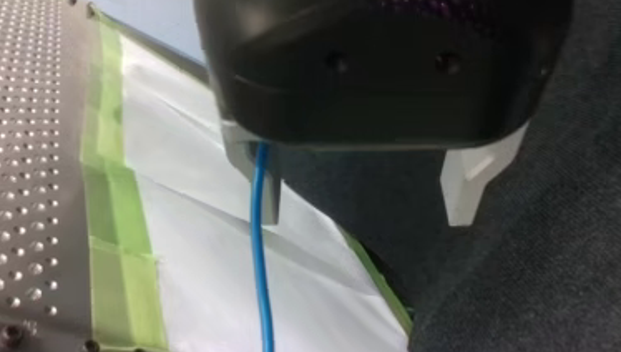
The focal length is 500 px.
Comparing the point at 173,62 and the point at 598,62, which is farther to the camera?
the point at 173,62

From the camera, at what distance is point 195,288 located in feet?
1.299

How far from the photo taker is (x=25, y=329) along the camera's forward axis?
26.5 centimetres

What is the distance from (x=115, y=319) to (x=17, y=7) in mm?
457

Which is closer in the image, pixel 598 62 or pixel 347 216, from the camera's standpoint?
pixel 598 62

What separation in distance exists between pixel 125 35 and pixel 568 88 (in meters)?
0.648

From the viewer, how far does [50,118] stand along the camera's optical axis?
0.451 meters

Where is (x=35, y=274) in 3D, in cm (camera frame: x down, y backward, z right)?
(5.8, -30.0, -16.0)

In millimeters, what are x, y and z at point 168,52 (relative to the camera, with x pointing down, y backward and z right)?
(-216, -896, -247)

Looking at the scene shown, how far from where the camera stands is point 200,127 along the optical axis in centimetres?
73.8

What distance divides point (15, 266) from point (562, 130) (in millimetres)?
552

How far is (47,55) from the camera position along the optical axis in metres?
0.550

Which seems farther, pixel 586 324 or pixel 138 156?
pixel 138 156

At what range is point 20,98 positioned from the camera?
444 millimetres

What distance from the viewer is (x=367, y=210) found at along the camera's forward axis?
796 millimetres

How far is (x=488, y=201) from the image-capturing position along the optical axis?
0.654m

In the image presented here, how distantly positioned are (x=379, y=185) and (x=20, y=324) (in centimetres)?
58.6

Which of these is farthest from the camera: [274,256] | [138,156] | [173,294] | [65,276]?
[274,256]

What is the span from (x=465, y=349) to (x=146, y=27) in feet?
2.391

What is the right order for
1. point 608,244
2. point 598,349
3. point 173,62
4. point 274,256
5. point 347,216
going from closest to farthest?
point 598,349 < point 608,244 < point 274,256 < point 347,216 < point 173,62

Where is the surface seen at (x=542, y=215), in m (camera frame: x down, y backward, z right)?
(0.041, -0.521, 0.242)

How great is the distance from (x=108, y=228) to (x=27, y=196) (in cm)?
5.8

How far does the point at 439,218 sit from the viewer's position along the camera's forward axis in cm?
72.6
